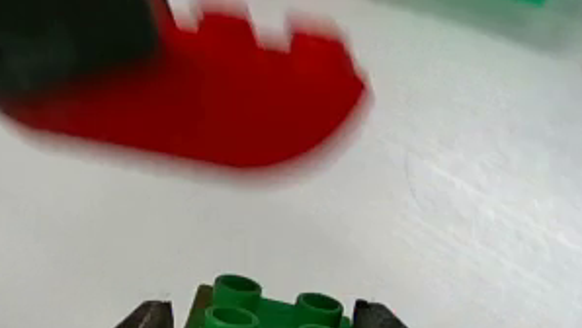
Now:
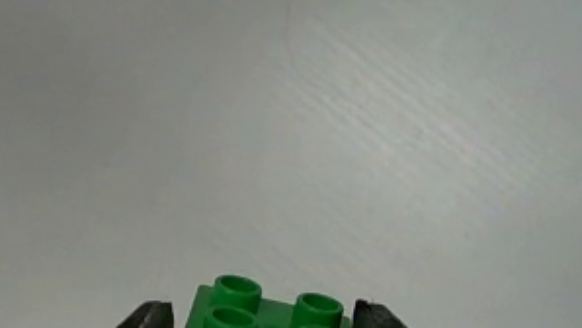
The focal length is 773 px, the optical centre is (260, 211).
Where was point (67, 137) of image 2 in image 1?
hidden
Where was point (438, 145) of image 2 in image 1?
[556, 255]
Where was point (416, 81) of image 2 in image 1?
[528, 200]
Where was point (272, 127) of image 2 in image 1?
[404, 257]
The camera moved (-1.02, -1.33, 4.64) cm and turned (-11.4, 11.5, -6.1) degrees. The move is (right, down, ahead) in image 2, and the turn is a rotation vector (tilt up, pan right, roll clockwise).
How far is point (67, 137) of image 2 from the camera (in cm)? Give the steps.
Match in image 1: hidden, so can't triangulate
Depth: about 34.6 cm
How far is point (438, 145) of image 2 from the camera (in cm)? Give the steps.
Match in image 1: (556, 255)
Lens distortion: small
Corrected for the turn = (556, 255) rotated by (11.4, -11.5, 6.1) degrees = (392, 124)
Shift in x = 392 - 438 = -46 px
Pixels from centre = 392 - 260 = 132 px
Depth = (focal length * move right - pixels from centre * move ahead) / shift = (773 * (-1.02) - 132 * 4.64) / (-46) = (-788.46 - 612.48) / (-46) = -1400.94 / (-46) = 30.5 cm
